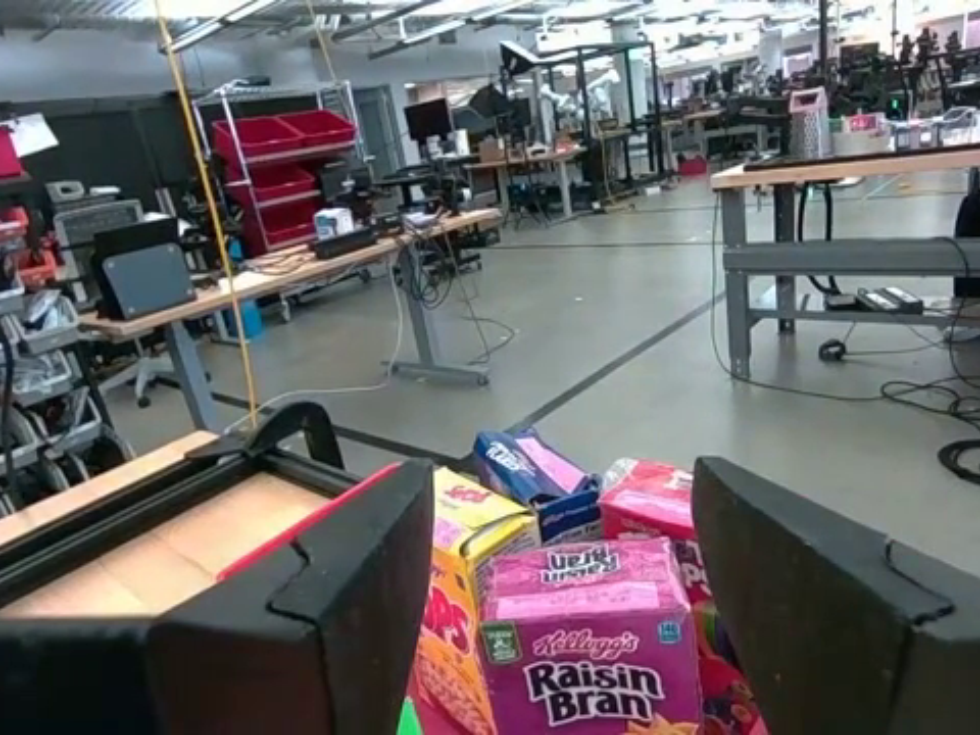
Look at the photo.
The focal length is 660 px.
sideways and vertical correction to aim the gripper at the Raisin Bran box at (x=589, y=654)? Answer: Right 2 cm; down 11 cm.
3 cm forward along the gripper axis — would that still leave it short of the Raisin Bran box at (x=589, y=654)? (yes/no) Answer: Yes.
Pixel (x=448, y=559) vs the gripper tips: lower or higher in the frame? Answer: Lower.
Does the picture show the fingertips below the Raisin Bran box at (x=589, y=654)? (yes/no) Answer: No.
